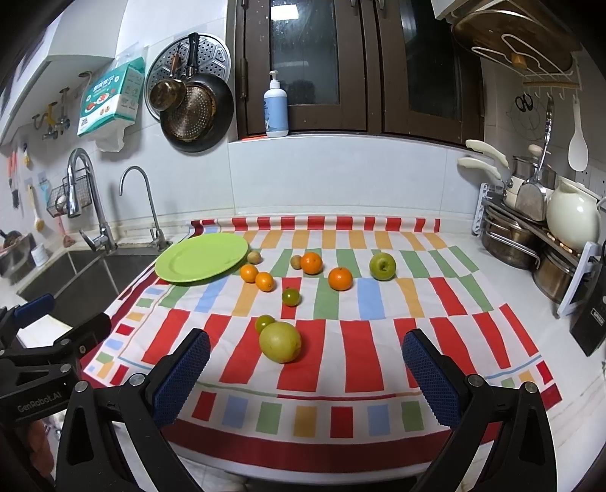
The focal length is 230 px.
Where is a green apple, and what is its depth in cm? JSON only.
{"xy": [381, 265], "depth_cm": 39.6}
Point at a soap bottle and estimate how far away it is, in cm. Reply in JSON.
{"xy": [274, 100], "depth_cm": 48.2}
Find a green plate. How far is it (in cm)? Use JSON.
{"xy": [203, 257], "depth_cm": 50.1}
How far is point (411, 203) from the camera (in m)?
0.590
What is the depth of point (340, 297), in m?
0.375
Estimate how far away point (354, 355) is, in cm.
27.2
